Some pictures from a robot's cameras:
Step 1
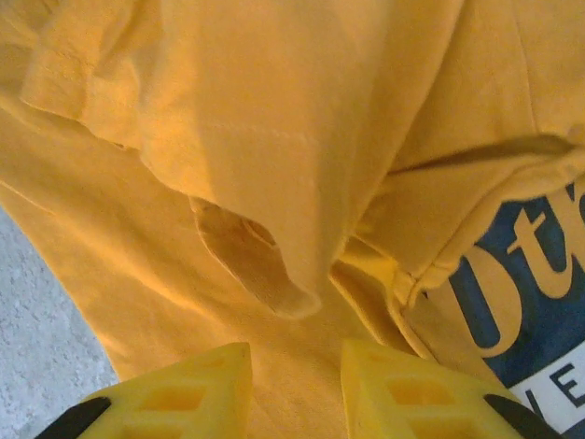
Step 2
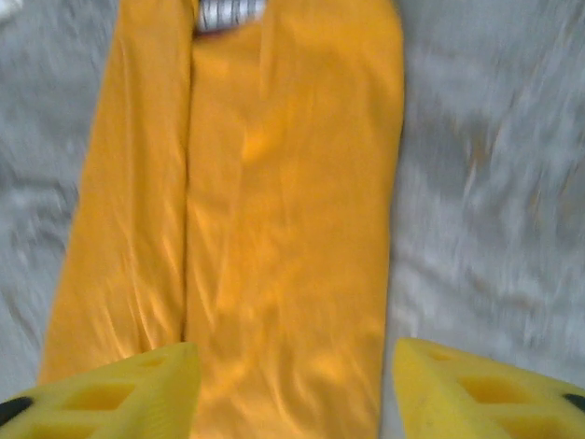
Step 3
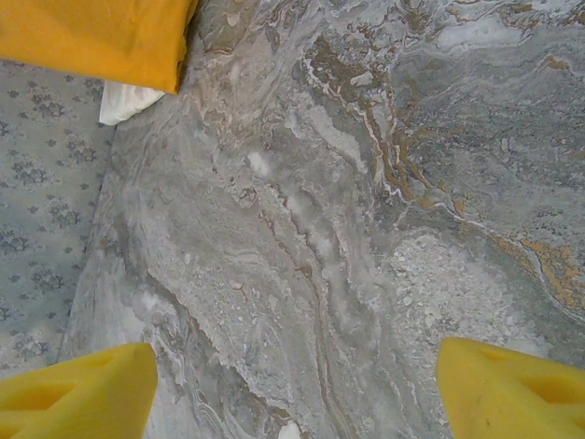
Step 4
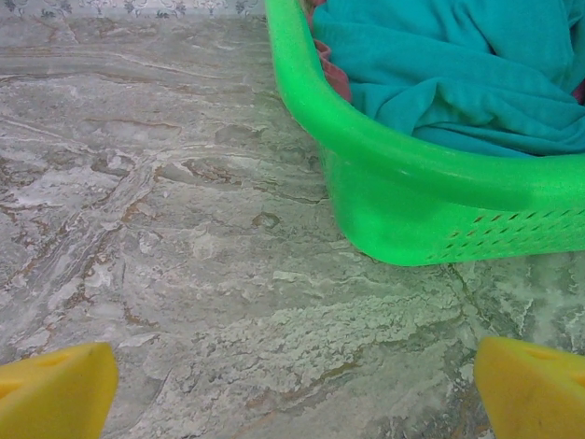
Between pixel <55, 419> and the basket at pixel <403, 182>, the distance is 9.3 cm.
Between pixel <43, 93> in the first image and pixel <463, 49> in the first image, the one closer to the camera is pixel <463, 49> in the first image.
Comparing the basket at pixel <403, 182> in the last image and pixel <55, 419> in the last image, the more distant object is the basket at pixel <403, 182> in the last image.
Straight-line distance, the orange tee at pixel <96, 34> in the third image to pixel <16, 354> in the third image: 53.4 cm.
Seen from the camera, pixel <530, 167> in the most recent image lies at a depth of 9.3 cm.
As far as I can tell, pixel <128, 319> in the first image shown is 14.0 cm from the camera.
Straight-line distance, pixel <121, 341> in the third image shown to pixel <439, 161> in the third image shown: 37.9 cm.
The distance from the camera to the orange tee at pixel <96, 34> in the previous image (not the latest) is 38.3 cm.
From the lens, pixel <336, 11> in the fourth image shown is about 22.9 cm away.
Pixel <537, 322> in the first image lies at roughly 10.9 cm from the camera.
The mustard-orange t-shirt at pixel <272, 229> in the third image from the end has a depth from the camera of 23.2 cm.
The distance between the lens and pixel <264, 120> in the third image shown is 27.4 cm.
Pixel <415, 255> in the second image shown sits 20.0 cm from the camera.
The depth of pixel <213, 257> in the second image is 25.0 cm.
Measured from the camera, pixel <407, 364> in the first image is 7.4 cm away.
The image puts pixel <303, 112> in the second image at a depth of 24.3 cm.
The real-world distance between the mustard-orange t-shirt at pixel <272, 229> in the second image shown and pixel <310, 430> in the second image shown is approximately 11.5 cm.
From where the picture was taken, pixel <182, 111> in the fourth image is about 26.1 cm away.
